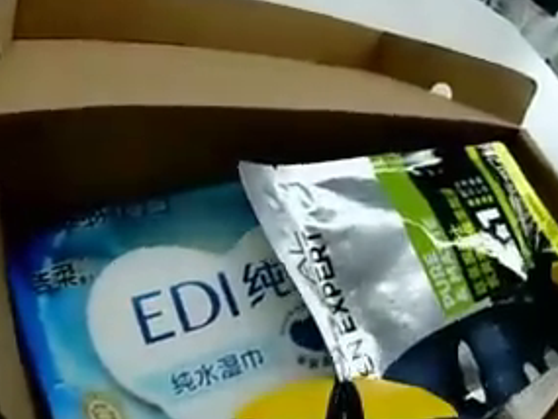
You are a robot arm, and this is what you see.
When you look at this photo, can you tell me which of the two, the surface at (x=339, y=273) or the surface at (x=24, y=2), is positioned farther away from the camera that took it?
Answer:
The surface at (x=24, y=2) lies farther out.
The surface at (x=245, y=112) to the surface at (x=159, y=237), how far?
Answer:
That's roughly 5 centimetres.
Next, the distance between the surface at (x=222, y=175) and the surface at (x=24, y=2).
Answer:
Straight line: 17 centimetres.
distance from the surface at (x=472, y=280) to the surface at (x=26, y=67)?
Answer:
The distance is about 20 centimetres.
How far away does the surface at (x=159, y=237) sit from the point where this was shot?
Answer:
The surface at (x=159, y=237) sits about 15 centimetres away.
